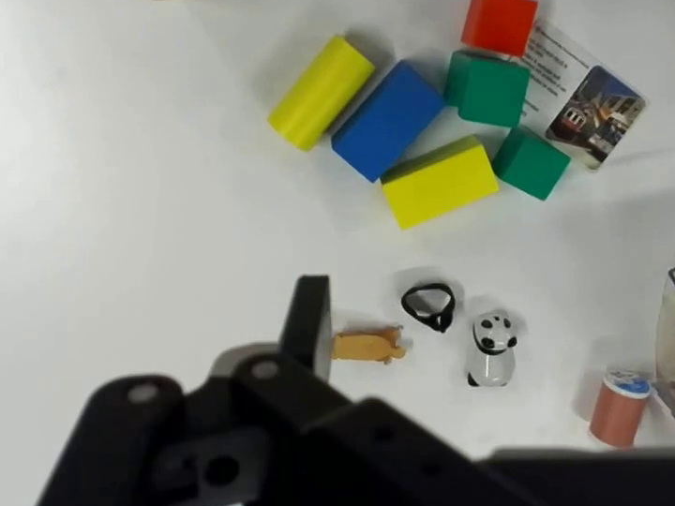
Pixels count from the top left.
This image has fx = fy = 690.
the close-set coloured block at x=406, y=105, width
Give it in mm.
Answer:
34 mm or so.
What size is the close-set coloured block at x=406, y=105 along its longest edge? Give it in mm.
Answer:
Roughly 60 mm.
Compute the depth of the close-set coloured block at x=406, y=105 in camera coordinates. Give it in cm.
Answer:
The depth is 35.9 cm.
